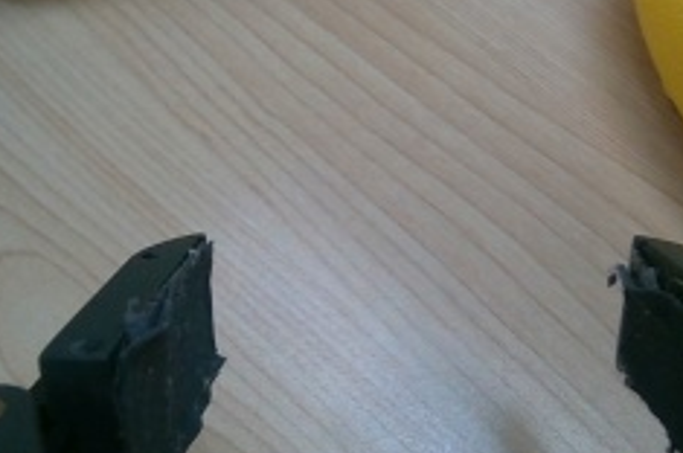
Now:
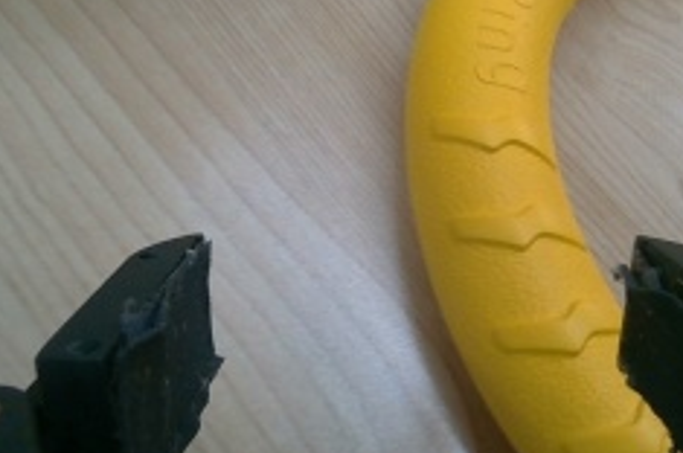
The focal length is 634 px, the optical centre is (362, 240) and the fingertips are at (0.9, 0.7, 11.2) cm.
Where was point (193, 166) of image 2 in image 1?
[418, 82]
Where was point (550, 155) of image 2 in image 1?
out of view
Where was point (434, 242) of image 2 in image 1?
out of view
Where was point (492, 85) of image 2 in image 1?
out of view
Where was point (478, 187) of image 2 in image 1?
out of view
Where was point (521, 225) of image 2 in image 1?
out of view
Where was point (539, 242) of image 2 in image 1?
out of view
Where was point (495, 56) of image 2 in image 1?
out of view
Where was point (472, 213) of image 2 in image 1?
out of view
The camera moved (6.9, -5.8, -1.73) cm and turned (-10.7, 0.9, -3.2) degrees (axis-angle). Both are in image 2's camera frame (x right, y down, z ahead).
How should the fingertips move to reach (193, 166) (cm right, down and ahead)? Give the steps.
Same point in image 1: (418, 82)
Lens distortion: small
Corrected for the turn = (418, 82) rotated by (10.7, -0.9, 3.2) degrees = (424, -48)
Parallax in x = 424 − 193 = 231 px
Pixels from centre = 424 − 362 = 62 px
Depth = (focal length × move right − pixels from centre × move ahead) ÷ parallax = (634 × 6.9 − 62 × (-1.73)) ÷ 231 = (4374.6 − (-107.26)) ÷ 231 = 4481.86 ÷ 231 = 19.4 cm
Right of the camera = (x − centre x) × depth ÷ focal length = (193 − 362) × 19.4 ÷ 634 = -5.2 cm
Down from the camera = (y − centre y) × depth ÷ focal length = (166 − 240) × 19.4 ÷ 634 = -2.3 cm
Offset = (right, down, depth) − fingertips = (-5.2, -2.3, 19.4) − (0.9, 0.7, 11.2) = (-6.1, -3.0, 8.2) cm
Between the fingers? no
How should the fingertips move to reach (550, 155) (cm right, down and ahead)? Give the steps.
Same point in image 1: out of view, so can't triangulate
Depth by eye ≈ 16.0 cm
Right of the camera = (x − centre x) × depth ÷ focal length = (550 − 362) × 16.0 ÷ 634 = 4.7 cm
Down from the camera = (y − centre y) × depth ÷ focal length = (155 − 240) × 16.0 ÷ 634 = -2.1 cm
Offset = (right, down, depth) − fingertips = (4.7, -2.1, 16.0) − (0.9, 0.7, 11.2) = (3.8, -2.8, 4.8) cm
Between the fingers? no
